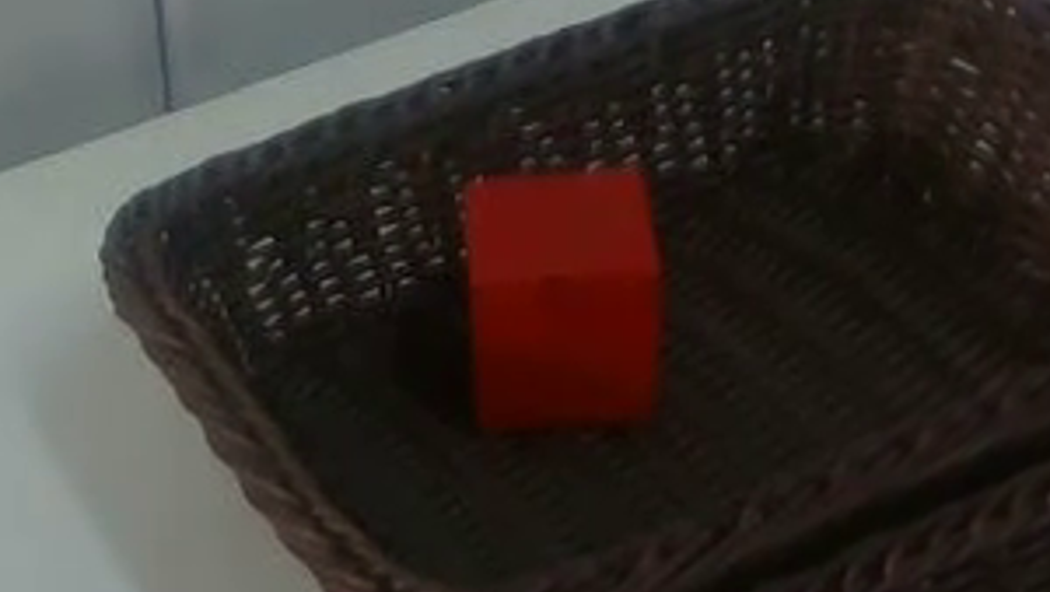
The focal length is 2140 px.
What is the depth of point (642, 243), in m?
0.560
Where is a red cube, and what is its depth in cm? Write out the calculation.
Location: (565, 296)
Endpoints: (558, 174), (572, 425)
Apparent size = √((572 - 558)² + (425 - 174)²) = 251 px
Physical size ≈ 6.8 cm
Depth = focal length × physical size / apparent size = 2140 × 6.8 / 251 = 58.0 cm
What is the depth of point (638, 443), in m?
0.587
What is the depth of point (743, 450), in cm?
58.2
